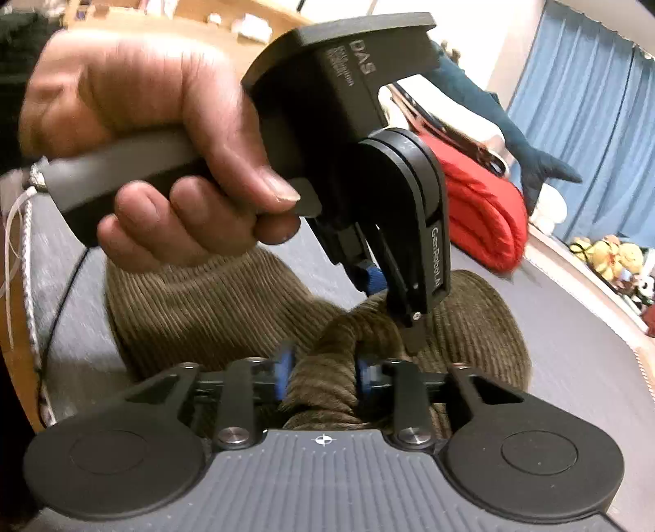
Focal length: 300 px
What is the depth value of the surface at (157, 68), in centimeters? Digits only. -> 8.2
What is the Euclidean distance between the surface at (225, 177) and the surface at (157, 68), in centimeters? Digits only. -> 5.6
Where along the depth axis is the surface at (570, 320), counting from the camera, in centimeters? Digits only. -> 77.8
